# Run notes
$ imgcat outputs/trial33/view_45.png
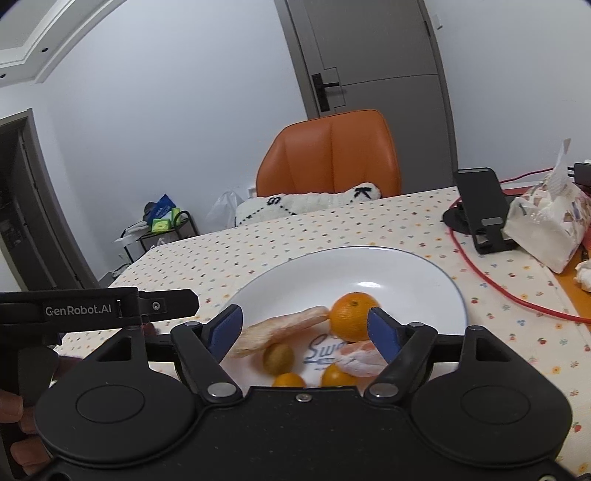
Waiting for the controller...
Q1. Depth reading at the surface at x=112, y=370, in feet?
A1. 0.2 ft

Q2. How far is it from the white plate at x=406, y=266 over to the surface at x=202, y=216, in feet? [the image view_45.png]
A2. 6.2 ft

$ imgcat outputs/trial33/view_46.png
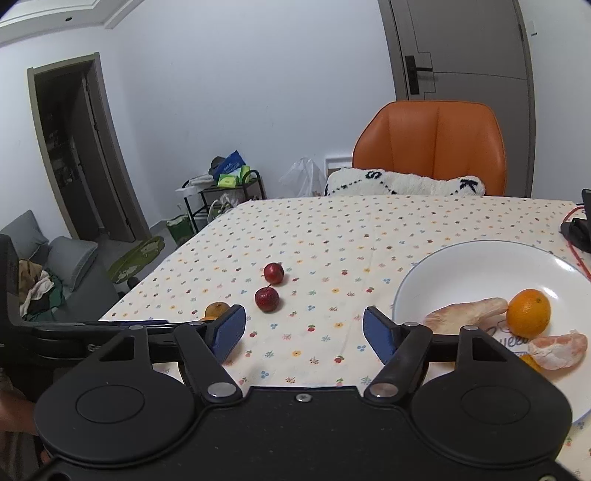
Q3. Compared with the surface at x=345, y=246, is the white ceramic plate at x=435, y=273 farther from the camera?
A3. no

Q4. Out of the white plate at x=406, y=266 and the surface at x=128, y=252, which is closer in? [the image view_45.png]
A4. the white plate at x=406, y=266

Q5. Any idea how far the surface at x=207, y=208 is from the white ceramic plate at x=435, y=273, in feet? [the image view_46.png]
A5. 7.4 ft

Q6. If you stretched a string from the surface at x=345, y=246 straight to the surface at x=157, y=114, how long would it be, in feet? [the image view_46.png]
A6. 7.8 ft

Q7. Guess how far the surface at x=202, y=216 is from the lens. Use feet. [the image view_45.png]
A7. 6.3 ft

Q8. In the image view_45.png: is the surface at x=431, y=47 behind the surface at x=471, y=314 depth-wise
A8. yes

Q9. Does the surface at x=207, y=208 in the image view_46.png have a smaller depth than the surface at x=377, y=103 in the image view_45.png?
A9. no

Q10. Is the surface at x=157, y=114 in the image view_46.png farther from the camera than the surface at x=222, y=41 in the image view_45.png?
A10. yes

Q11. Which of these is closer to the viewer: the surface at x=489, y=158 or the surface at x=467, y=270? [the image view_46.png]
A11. the surface at x=467, y=270

